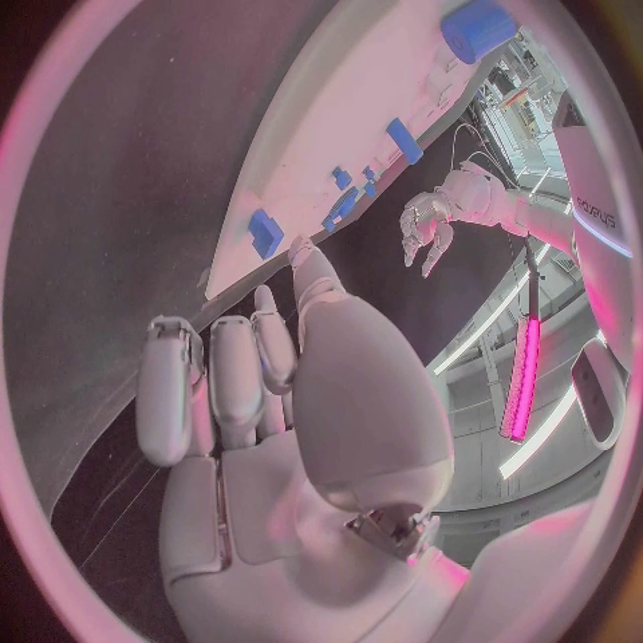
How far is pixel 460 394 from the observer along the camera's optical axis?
7.365 ft

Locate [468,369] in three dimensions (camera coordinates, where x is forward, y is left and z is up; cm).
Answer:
(230.2, -251.9, -63.6)

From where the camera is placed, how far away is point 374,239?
1.089 m

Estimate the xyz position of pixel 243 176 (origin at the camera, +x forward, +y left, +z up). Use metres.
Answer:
(0.078, 0.037, 0.060)

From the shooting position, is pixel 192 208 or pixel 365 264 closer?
pixel 192 208

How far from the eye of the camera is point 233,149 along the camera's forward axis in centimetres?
6.3

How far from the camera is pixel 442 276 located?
3.555 feet

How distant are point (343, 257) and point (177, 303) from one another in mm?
1137

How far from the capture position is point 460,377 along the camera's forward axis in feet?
7.710

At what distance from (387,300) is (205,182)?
1296mm

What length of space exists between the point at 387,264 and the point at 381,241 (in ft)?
0.433

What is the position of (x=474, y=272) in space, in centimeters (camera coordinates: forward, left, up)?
(101.4, -118.8, 28.7)

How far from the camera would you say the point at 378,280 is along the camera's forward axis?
118.6 cm

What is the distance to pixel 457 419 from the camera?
2092 mm

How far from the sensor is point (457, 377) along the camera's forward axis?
7.769 ft

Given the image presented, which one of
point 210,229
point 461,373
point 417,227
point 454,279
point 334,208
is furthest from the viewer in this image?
point 461,373

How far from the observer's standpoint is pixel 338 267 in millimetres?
1187

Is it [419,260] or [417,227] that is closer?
[417,227]

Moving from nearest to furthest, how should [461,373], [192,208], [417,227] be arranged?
[192,208] < [417,227] < [461,373]

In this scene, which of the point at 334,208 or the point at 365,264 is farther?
the point at 365,264

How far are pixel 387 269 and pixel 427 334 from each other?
55.0 cm

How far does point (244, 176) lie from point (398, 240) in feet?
3.883
